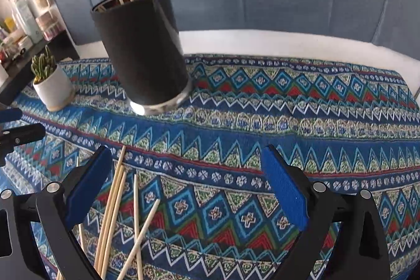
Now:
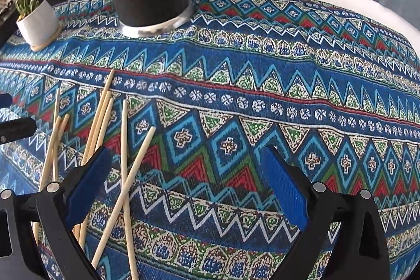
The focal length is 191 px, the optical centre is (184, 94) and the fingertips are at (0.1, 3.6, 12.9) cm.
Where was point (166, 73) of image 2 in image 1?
[168, 153]
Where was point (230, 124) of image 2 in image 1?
[217, 197]
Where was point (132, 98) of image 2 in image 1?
[141, 172]
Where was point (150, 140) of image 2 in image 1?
[156, 208]
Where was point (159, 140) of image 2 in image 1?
[163, 208]
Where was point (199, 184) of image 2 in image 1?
[192, 240]
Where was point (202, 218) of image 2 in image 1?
[194, 263]
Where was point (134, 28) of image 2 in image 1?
[141, 105]
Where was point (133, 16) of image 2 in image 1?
[139, 94]
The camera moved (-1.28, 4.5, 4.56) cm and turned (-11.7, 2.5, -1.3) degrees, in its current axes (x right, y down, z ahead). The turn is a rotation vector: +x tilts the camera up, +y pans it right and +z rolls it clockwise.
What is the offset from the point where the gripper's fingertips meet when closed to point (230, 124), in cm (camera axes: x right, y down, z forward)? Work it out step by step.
Same point in image 1: (217, 197)
Lens distortion: too large to triangulate
Depth: about 15.0 cm
Right of the camera: about 3.8 cm
Down from the camera: about 2.4 cm
From the fingertips = (right, down, depth) - fingertips = (3.8, 2.4, 15.0) - (0.1, 3.6, 12.9) = (3.7, -1.2, 2.1) cm
Between the fingers? no
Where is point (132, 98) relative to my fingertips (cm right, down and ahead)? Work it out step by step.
Same point in image 1: (141, 172)
Lens distortion: too large to triangulate
Depth: about 17.9 cm
Right of the camera = (x - centre x) * depth / focal length = (132 - 184) * 17.9 / 191 = -4.9 cm
Down from the camera = (y - centre y) * depth / focal length = (98 - 94) * 17.9 / 191 = 0.4 cm
From the fingertips = (right, down, depth) - fingertips = (-4.9, 0.4, 17.9) - (0.1, 3.6, 12.9) = (-5.0, -3.2, 5.0) cm
Between the fingers? no
